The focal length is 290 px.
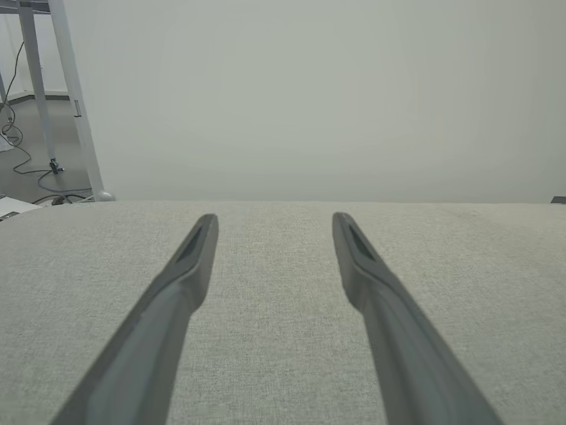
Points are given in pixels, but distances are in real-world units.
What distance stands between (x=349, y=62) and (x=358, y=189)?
0.875 ft

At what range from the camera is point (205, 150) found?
59.7 cm

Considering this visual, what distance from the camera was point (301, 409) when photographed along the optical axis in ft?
0.610

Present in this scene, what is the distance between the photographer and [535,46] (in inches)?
22.17

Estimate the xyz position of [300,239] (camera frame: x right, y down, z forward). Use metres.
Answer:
(0.021, 0.031, 0.340)

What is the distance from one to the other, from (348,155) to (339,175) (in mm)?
47

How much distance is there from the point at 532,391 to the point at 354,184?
1.628ft

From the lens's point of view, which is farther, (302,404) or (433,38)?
(433,38)

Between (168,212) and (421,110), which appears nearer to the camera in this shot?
(168,212)

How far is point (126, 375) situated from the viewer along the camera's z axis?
0.056 metres

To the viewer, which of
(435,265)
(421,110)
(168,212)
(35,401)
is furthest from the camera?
(421,110)

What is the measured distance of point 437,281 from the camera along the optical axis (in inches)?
11.64

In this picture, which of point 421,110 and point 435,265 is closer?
point 435,265

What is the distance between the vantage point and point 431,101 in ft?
1.952

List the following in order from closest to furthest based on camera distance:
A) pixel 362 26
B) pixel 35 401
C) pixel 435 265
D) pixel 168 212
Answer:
pixel 35 401, pixel 435 265, pixel 168 212, pixel 362 26

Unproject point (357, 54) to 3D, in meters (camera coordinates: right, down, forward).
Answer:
(0.141, -0.298, 0.542)

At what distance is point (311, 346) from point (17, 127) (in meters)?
2.179

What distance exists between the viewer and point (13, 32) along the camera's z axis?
1.716 m

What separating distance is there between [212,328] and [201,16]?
52.0 centimetres

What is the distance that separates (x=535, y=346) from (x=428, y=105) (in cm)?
49.6

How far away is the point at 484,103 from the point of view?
1.988 ft

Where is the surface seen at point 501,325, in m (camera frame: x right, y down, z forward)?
(0.187, 0.097, 0.254)

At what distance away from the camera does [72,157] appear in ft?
4.215
